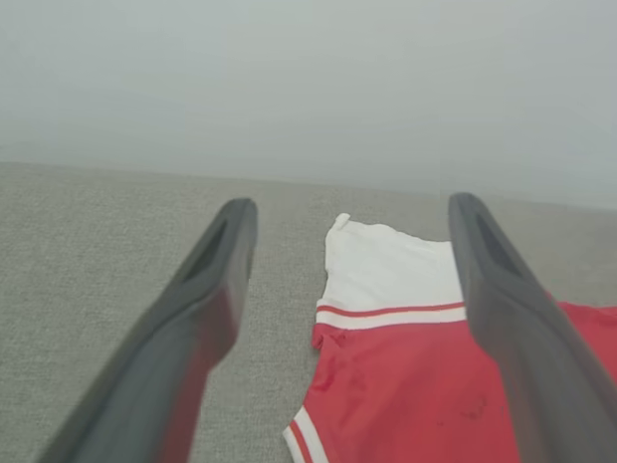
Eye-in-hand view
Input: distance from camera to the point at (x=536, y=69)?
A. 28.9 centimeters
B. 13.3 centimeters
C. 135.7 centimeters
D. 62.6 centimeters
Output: D
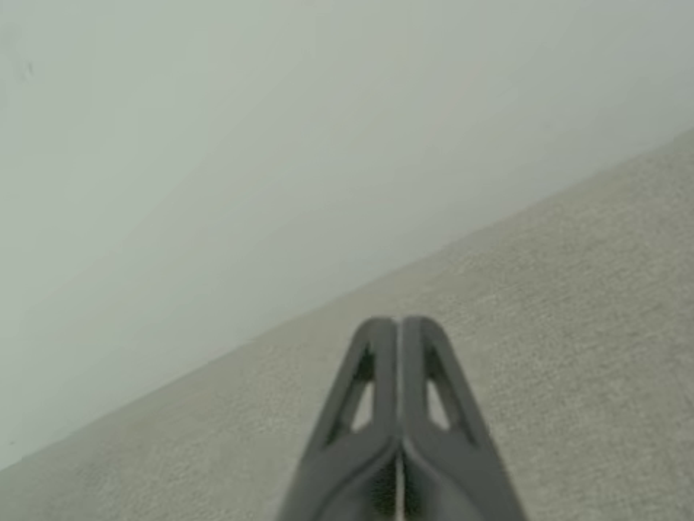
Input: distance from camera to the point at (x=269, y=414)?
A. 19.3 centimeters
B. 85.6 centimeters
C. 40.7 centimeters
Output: C
